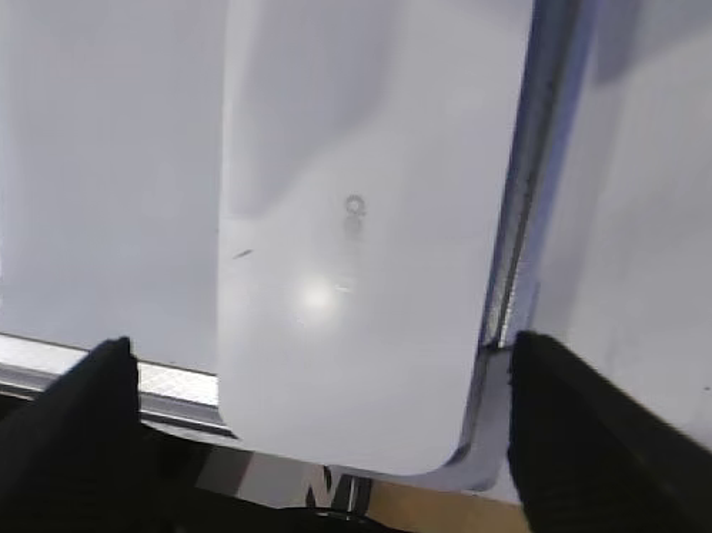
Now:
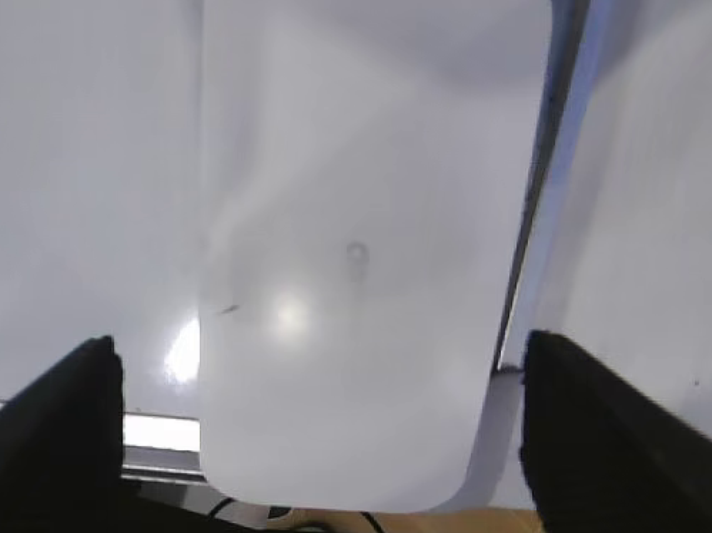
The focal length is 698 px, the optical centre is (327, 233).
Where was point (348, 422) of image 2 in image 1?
[349, 376]
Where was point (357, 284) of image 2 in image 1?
[355, 240]
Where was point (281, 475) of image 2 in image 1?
[287, 425]
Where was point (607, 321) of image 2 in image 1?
[615, 308]
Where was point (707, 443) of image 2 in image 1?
on the gripper
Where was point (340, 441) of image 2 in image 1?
[341, 394]
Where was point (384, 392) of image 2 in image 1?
[382, 348]
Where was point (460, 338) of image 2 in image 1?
[452, 297]
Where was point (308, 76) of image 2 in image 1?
[313, 48]
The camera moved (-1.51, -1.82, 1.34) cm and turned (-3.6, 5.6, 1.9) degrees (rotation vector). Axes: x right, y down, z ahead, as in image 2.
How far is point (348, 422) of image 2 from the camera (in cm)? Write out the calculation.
In image 1: (349, 376)
Lens distortion: small
Corrected for the turn = (349, 376) rotated by (3.6, -5.6, -1.9) degrees = (285, 331)
Disparity in y = 331 - 422 = -91 px
Pixels from centre = 331 - 233 = 98 px
Depth = (focal length * move down - pixels from centre * move ahead) / disparity = (698 * (-1.82) - 98 * 1.34) / (-91) = (-1270.36 - 131.32) / (-91) = -1401.68 / (-91) = 15.4 cm
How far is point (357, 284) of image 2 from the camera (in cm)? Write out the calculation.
In image 1: (355, 240)
Lens distortion: small
Corrected for the turn = (355, 240) rotated by (3.6, -5.6, -1.9) degrees = (286, 196)
Disparity in y = 196 - 284 = -88 px
Pixels from centre = 196 - 233 = -37 px
Depth = (focal length * move down - pixels from centre * move ahead) / disparity = (698 * (-1.82) - (-37) * 1.34) / (-88) = (-1270.36 - (-49.58)) / (-88) = -1220.78 / (-88) = 13.9 cm
